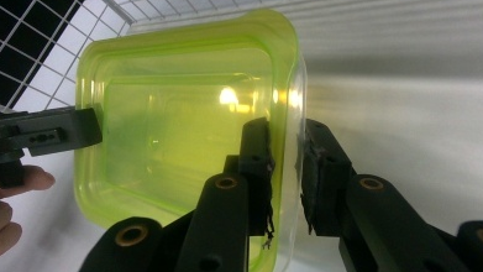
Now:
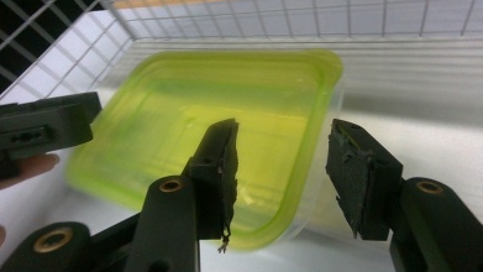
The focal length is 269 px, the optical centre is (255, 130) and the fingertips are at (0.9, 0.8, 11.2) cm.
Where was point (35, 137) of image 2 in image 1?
[49, 139]
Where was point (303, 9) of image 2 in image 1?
out of view
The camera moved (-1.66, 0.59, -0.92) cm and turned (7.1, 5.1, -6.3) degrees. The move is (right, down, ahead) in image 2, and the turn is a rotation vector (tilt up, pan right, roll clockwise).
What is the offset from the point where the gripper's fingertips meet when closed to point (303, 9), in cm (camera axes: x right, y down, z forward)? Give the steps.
In image 1: out of view, so can't triangulate
Estimated depth ≈ 21.8 cm
Right of the camera = (x - centre x) · depth / focal length = (303 - 255) · 21.8 / 269 = 3.9 cm
Down from the camera = (y - centre y) · depth / focal length = (9 - 130) · 21.8 / 269 = -9.8 cm
From the fingertips = (right, down, depth) - fingertips = (3.9, -9.8, 21.8) - (0.9, 0.8, 11.2) = (3.0, -10.6, 10.6) cm
If I closed now, would that point be between the fingertips? no
